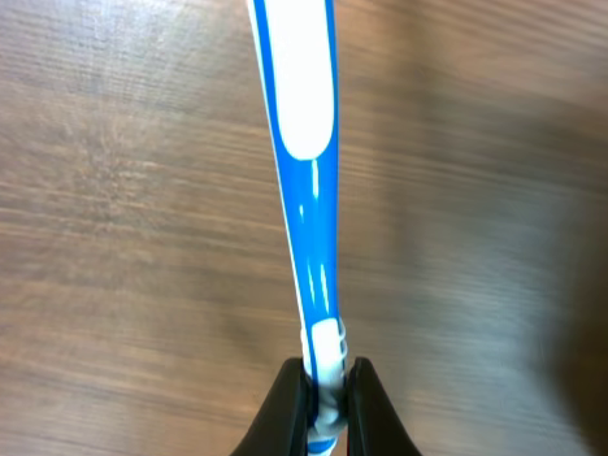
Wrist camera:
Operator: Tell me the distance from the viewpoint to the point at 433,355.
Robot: About 161 mm.
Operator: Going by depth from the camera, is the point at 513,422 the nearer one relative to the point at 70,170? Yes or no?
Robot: No.
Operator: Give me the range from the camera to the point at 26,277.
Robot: About 147 mm.
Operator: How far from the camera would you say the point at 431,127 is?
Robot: About 122 mm.
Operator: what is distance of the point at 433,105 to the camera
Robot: About 119 mm.
